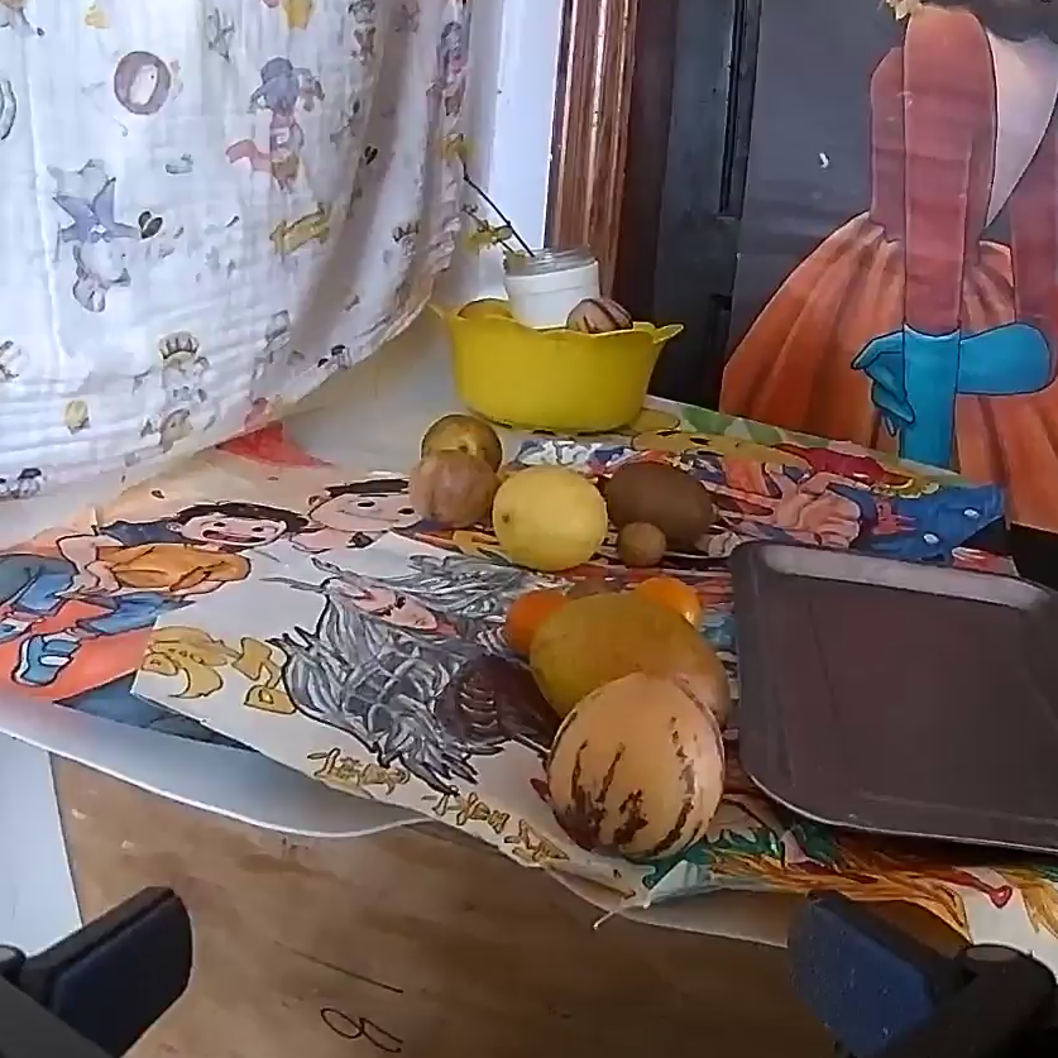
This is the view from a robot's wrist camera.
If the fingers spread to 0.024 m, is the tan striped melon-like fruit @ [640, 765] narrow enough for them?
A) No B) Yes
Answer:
A
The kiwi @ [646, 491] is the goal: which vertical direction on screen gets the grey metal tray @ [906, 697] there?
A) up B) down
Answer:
A
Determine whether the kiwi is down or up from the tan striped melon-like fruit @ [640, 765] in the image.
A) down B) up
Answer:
B
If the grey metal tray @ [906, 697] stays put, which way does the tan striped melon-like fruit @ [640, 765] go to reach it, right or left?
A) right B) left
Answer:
A
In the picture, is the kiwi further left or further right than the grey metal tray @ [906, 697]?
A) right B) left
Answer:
B
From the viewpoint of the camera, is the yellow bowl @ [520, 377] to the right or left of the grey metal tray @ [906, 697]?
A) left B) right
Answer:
A
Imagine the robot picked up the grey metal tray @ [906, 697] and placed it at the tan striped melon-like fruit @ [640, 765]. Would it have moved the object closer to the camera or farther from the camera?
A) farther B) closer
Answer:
B
